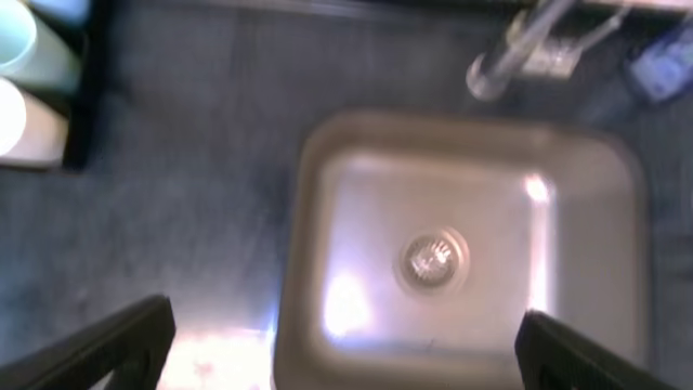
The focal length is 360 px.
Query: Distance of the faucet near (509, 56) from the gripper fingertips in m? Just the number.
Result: 0.382
